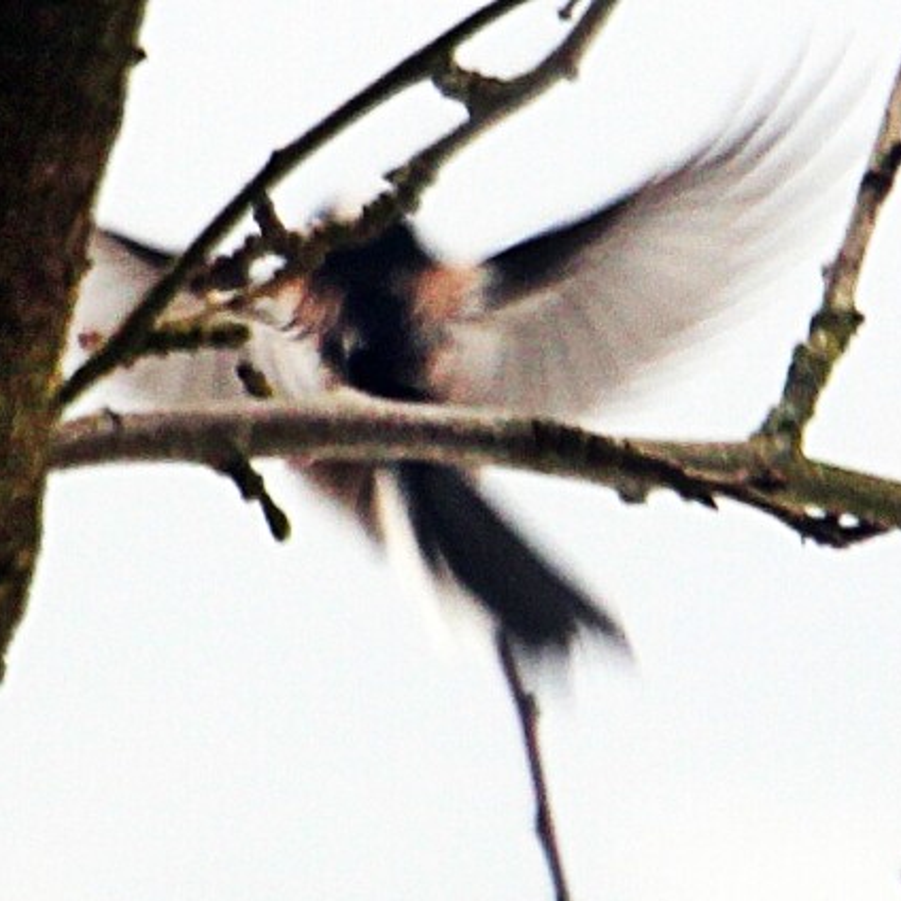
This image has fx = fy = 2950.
Query: Who's farther from the camera here, the bird or pixel <729, 457>?
1. the bird
2. pixel <729, 457>
Result: 1
Query: Pixel <5, 551> and pixel <717, 236>: which of them is farther from the lens?
1. pixel <5, 551>
2. pixel <717, 236>
Result: 2
Query: Is pixel <22, 162> nearer than 70 centimeters to the camera or not?
1. Yes
2. No
Result: 1
Query: Estimate how far pixel <22, 162> lies from the bird seen at <513, 341> in the physical scene.
1. 12.4 centimeters
2. 120.1 centimeters
3. 26.4 centimeters
4. 56.3 centimeters
Result: 3
